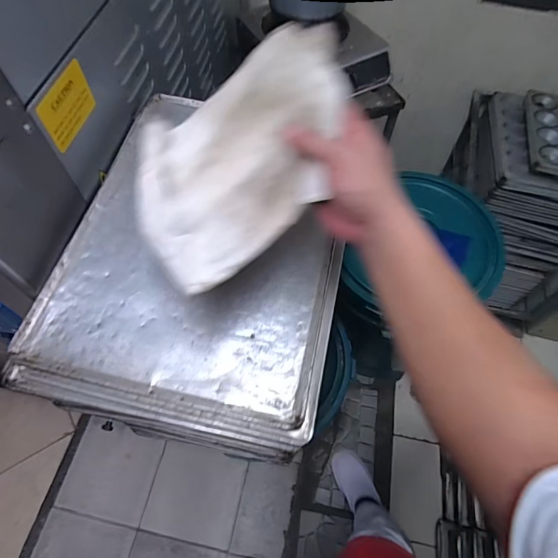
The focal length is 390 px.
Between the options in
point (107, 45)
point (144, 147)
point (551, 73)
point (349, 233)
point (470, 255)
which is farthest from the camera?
point (551, 73)

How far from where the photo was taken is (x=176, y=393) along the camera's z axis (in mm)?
420

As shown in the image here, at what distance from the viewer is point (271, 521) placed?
1.248m

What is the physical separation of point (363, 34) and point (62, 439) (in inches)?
63.43

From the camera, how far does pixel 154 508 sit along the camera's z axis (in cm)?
126.8

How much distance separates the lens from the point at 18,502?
4.174ft

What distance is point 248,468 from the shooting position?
1321mm

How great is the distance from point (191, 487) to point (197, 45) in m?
1.289

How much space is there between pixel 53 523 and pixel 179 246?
53.81 inches

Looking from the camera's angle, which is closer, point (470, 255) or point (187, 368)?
point (187, 368)

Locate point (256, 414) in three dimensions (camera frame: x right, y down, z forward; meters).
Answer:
(-0.024, 0.144, 0.415)

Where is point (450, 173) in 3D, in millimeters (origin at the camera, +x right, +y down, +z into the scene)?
(705, -435, 1593)

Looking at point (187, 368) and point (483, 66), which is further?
point (483, 66)

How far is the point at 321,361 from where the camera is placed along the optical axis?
44.7 centimetres

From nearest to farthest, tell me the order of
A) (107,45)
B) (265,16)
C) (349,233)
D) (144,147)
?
(349,233), (144,147), (107,45), (265,16)

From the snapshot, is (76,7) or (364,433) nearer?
(76,7)

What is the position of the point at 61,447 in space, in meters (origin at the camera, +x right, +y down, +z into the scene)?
(-0.759, 0.591, 1.357)

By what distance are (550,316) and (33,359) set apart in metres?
1.620

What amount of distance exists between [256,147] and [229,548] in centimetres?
128.9

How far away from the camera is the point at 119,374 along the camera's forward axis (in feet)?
1.397

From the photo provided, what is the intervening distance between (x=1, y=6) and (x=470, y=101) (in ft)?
4.897

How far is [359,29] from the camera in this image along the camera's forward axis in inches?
42.07

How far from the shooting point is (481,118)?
133.8 cm
